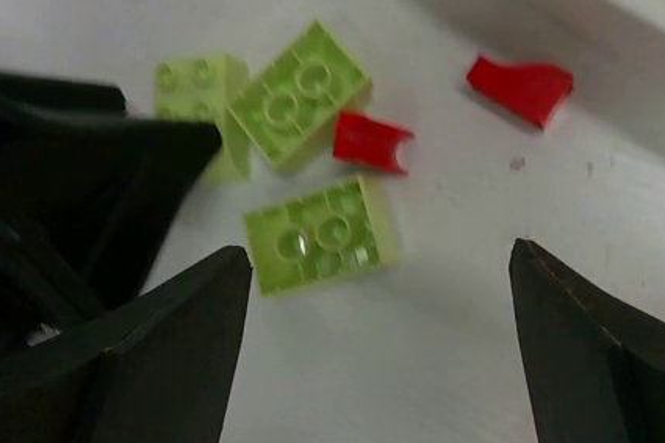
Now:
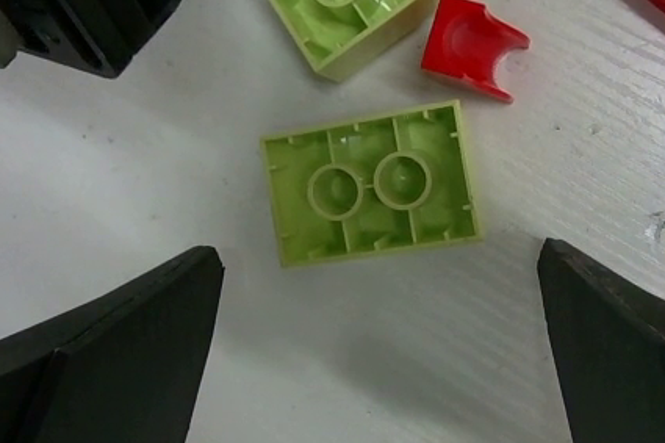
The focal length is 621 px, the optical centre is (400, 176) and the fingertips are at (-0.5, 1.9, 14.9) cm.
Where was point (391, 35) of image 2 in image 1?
[323, 140]
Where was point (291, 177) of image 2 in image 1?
[264, 239]
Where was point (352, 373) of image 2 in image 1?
[322, 365]
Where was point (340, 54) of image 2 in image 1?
[289, 154]
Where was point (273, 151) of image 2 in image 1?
[250, 223]
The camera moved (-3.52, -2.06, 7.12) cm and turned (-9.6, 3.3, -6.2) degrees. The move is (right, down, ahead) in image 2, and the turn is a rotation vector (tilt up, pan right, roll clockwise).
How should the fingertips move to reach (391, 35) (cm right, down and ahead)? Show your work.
Same point in image 1: (323, 140)
Lens distortion: small
With the camera's turn undone = (323, 140) rotated by (9.6, -3.3, 6.2) degrees = (294, 22)
Disparity in x = 294 - 391 = -97 px
Pixels from centre = 294 - 400 = -106 px
Depth = (focal length × move right - pixels from centre × move ahead) / disparity = (621 × (-3.52) - (-106) × 7.12) / (-97) = (-2185.92 - (-754.72)) / (-97) = -1431.2 / (-97) = 14.8 cm
Right of the camera = (x - centre x) × depth / focal length = (391 - 400) × 14.8 / 621 = -0.2 cm
Down from the camera = (y - centre y) × depth / focal length = (35 - 176) × 14.8 / 621 = -3.4 cm
Offset = (right, down, depth) - fingertips = (-0.2, -3.4, 14.8) - (-0.5, 1.9, 14.9) = (0.3, -5.3, -0.1) cm
Between the fingers? no
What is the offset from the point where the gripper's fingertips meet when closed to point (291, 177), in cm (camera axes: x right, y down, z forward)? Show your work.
Same point in image 1: (264, 239)
Lens distortion: small
With the camera's turn undone = (264, 239) rotated by (9.6, -3.3, 6.2) degrees = (226, 118)
Disparity in x = 226 - 291 = -65 px
Pixels from centre = 226 - 400 = -174 px
Depth = (focal length × move right - pixels from centre × move ahead) / disparity = (621 × (-3.52) - (-174) × 7.12) / (-65) = (-2185.92 - (-1238.88)) / (-65) = -947.04 / (-65) = 14.6 cm
Right of the camera = (x - centre x) × depth / focal length = (291 - 400) × 14.6 / 621 = -2.6 cm
Down from the camera = (y - centre y) × depth / focal length = (177 - 176) × 14.6 / 621 = 0.0 cm
Offset = (right, down, depth) - fingertips = (-2.6, 0.0, 14.6) - (-0.5, 1.9, 14.9) = (-2.1, -1.9, -0.3) cm
Between the fingers? maybe
